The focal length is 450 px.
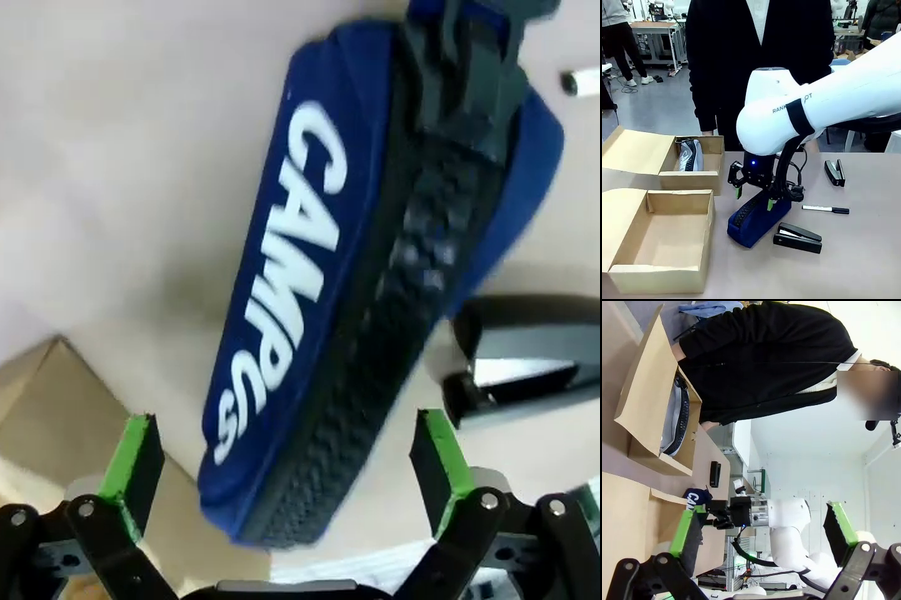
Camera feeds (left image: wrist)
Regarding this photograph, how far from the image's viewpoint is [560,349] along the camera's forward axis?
18.2 cm

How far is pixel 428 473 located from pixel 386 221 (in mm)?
76

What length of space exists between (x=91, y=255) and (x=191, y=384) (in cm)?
8.3

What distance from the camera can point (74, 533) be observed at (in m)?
0.083

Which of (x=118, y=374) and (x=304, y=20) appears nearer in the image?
(x=304, y=20)

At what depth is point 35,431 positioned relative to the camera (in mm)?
172

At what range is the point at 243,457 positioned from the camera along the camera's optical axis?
15.2cm

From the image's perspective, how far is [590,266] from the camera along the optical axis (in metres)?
0.192

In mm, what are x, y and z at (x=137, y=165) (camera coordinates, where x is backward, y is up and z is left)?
(-169, 54, 64)

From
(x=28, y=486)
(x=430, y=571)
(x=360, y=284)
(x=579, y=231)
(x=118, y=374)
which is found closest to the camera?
(x=430, y=571)

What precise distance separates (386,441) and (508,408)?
7.7cm

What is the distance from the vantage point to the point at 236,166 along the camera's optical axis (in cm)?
17.1

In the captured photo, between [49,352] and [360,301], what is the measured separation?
169 millimetres

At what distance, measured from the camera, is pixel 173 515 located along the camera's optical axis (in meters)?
0.229

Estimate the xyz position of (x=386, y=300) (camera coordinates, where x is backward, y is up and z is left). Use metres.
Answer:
(-0.104, 0.000, -0.020)

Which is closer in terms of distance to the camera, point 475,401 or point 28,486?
point 28,486

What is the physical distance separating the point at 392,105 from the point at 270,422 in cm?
9.7

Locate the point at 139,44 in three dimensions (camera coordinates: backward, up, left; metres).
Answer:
(-0.145, 0.096, 0.058)

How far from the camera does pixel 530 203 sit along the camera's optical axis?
0.317ft

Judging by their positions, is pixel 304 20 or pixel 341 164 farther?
pixel 304 20

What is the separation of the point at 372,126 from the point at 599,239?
0.510 feet

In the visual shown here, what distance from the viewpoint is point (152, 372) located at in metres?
0.223

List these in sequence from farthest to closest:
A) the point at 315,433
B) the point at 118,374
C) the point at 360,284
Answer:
the point at 118,374, the point at 315,433, the point at 360,284
